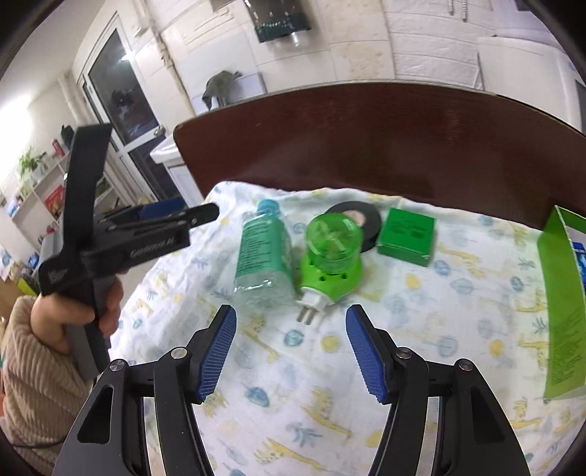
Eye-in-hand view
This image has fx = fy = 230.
[request] Distance of the small green box at (405, 238) relative to the green plug-in repeller at (330, 263)?
1) 10.4 cm
2) 5.8 cm
[reply] 1
[request] Would you mind estimating how wide the green plug-in repeller at (330, 263) is?
1) 5.8 cm
2) 11.5 cm
3) 3.0 cm
[reply] 1
[request] Can you tell me which is farther away, the green plug-in repeller at (330, 263) or the small green box at (405, 238)?
1) the green plug-in repeller
2) the small green box
[reply] 2
